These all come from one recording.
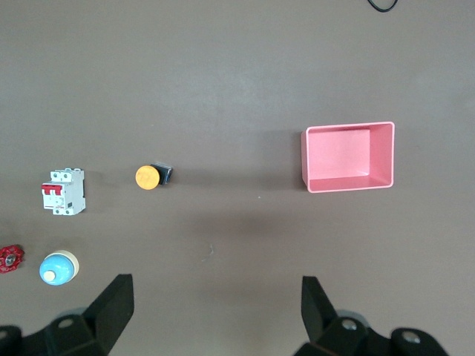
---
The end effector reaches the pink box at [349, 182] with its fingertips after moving 8 in to the right, 1 in up and 14 in forward.
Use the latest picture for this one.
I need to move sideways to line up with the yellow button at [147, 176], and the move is 5 in to the left.
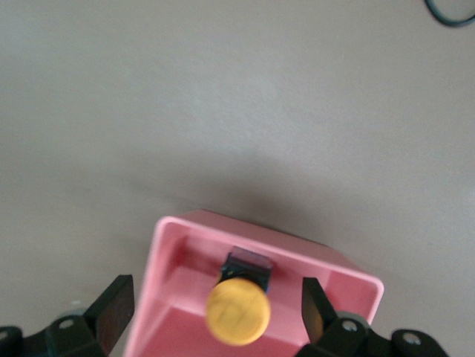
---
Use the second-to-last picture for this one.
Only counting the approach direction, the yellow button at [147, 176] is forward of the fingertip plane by 12 in.
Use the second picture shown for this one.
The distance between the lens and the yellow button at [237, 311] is 7 in.
